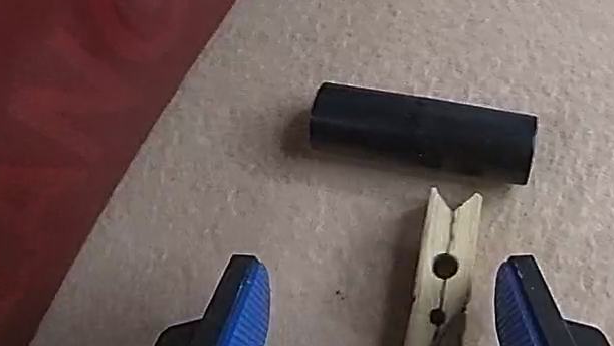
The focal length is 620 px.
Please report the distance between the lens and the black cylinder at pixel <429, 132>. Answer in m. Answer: Looks like 0.138 m.
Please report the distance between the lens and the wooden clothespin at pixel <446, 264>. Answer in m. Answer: Looks like 0.132 m.
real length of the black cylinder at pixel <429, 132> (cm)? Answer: 5.1 cm or so.
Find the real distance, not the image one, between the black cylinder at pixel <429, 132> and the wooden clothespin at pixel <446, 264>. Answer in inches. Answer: I'd say 1.2 in.
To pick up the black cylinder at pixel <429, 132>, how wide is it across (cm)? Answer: It's about 1.5 cm across.
